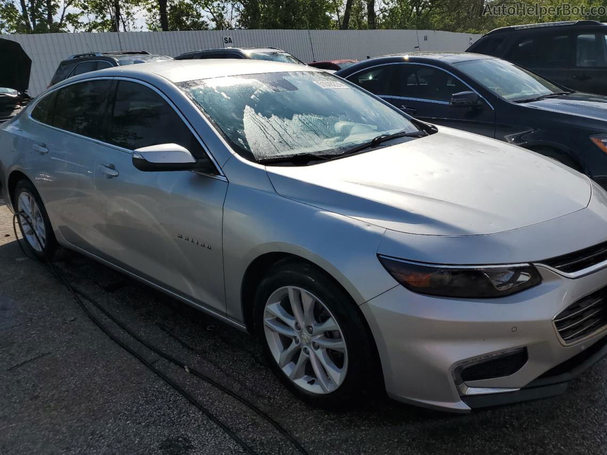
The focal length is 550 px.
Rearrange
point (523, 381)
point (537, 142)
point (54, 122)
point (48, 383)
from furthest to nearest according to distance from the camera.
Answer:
point (537, 142) → point (54, 122) → point (48, 383) → point (523, 381)

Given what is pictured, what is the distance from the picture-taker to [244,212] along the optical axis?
2570 mm

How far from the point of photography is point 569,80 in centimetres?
722

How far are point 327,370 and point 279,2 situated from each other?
3058cm

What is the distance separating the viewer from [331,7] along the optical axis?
33388 millimetres

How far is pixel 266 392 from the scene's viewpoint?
2.71 meters

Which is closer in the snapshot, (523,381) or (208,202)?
(523,381)

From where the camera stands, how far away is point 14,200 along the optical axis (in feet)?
15.4

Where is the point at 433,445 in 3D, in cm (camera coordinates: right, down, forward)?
(55, 92, 229)

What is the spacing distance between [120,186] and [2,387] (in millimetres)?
1239

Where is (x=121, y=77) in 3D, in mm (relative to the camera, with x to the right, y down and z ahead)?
(-1180, -975, 3547)

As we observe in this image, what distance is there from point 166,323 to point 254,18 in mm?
29268

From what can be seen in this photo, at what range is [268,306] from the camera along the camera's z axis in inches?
101

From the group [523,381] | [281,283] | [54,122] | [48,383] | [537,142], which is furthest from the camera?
[537,142]

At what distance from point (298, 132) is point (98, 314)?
1.84 meters

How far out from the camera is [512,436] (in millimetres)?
2317

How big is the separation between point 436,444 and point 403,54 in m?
4.63

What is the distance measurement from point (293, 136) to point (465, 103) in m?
2.80

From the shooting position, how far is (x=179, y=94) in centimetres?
305

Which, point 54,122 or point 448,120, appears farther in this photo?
point 448,120

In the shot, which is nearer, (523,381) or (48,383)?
(523,381)

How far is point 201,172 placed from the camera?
2812 millimetres

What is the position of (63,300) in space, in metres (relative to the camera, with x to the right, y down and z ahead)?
(-1.69, 0.52, 3.89)
